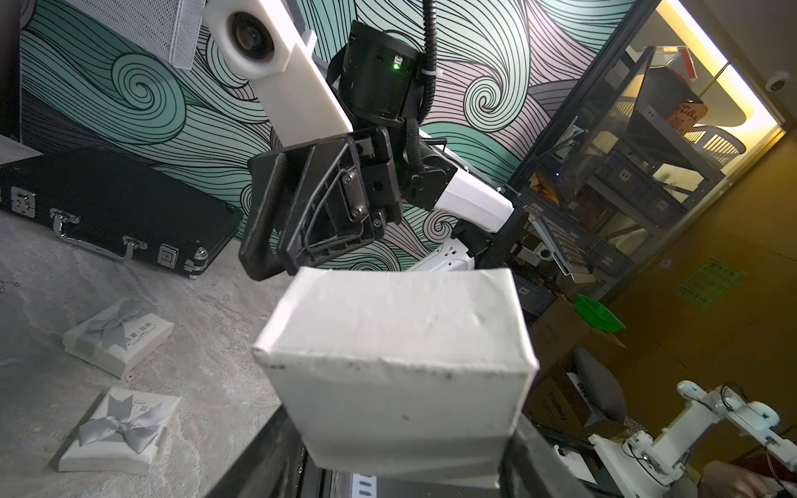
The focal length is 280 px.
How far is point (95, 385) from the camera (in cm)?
33.0
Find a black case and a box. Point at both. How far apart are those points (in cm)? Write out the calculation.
Black case: at (120, 206), depth ≈ 46.6 cm
Box: at (147, 329), depth ≈ 36.8 cm
Gap across the image ≈ 21.4 cm
Depth gap = 46.6 - 36.8 = 9.8 cm
Total distance = sqrt(gap across the image^2 + depth gap^2) = sqrt(21.4^2 + 9.8^2) = 23.5 cm
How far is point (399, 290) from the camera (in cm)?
9.2
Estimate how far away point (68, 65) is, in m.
0.541
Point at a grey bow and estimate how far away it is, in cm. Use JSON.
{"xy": [139, 431], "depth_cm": 30.1}
